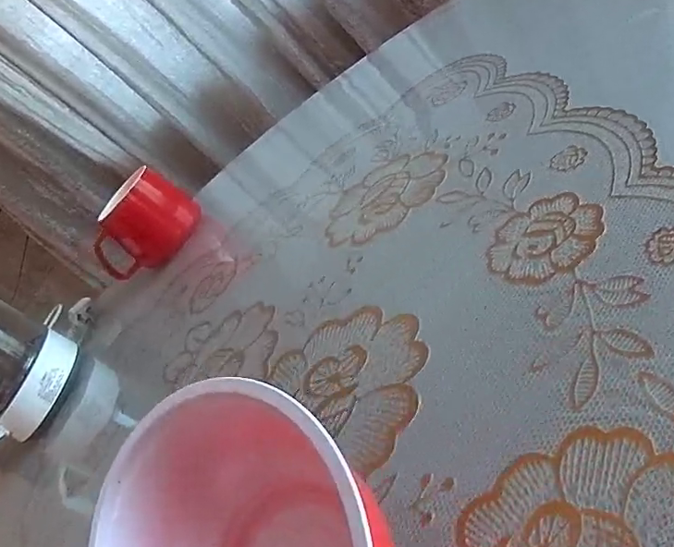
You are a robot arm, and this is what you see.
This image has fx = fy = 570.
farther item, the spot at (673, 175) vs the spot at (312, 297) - The spot at (312, 297)
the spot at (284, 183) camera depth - 20 inches
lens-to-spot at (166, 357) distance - 17 inches
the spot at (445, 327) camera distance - 10 inches
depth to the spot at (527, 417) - 7 inches
